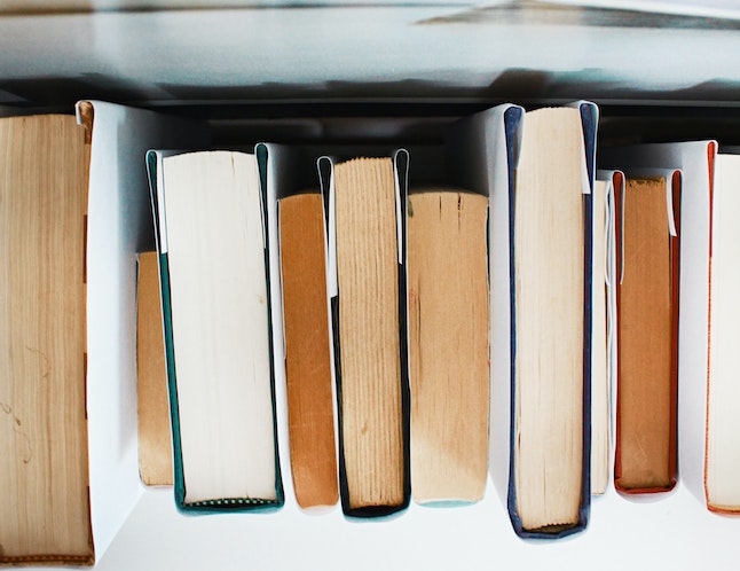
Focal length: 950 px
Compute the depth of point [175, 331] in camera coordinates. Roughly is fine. The camera is 0.35 m from point [175, 331].
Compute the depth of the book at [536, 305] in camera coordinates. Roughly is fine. The camera is 0.35 m from the book at [536, 305].
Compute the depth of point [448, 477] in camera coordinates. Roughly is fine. The camera is 0.37 m from point [448, 477].
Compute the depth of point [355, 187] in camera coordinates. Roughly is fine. The camera is 0.34 m from point [355, 187].
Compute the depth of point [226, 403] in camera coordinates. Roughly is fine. The camera is 0.36 m from point [226, 403].
